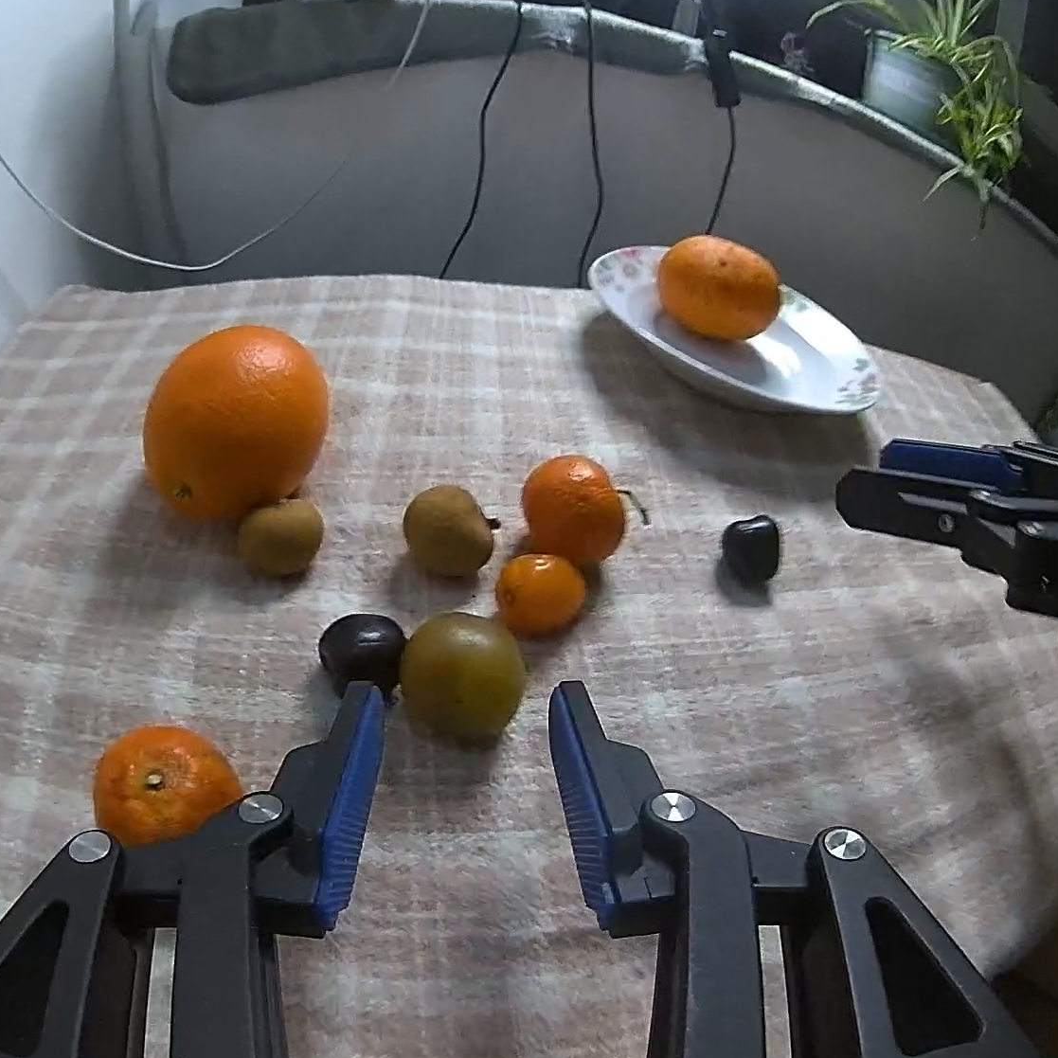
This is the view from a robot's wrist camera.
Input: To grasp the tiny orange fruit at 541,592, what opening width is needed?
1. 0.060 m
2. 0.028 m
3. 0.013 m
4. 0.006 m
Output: 2
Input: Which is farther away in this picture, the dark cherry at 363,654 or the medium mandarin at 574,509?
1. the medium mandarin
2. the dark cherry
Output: 1
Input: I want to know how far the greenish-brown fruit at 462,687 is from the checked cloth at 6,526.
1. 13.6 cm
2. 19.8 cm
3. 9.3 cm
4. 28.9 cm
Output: 2
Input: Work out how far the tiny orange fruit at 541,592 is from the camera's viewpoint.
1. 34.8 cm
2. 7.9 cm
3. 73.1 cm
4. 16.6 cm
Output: 4
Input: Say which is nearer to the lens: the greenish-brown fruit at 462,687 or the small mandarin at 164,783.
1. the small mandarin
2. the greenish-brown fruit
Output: 1
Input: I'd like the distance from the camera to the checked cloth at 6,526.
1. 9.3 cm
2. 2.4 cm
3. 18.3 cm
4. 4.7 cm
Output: 3
